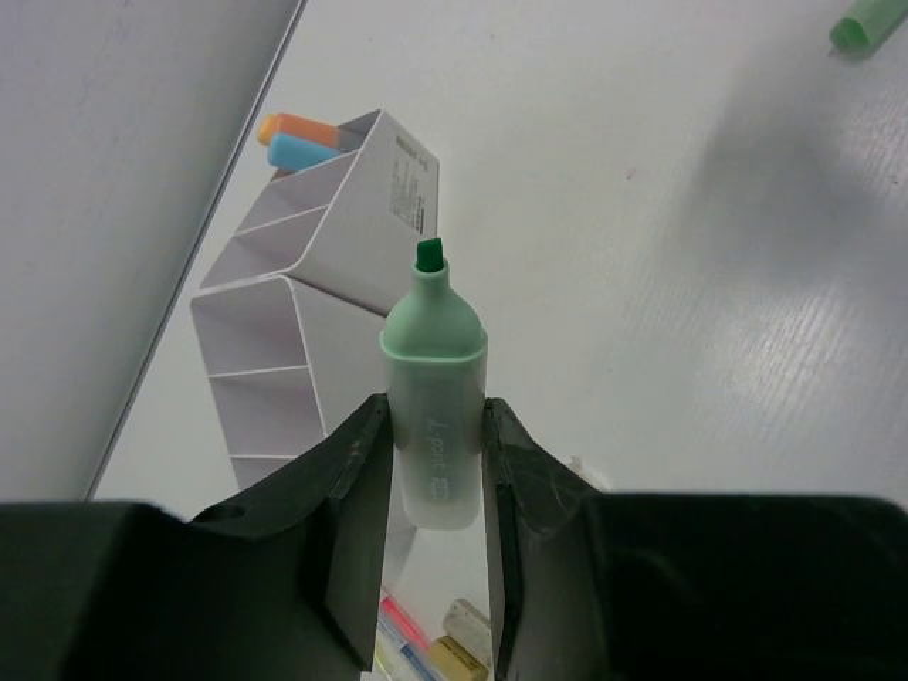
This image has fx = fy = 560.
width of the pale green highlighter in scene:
0.02 metres.
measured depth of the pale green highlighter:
0.12 metres.
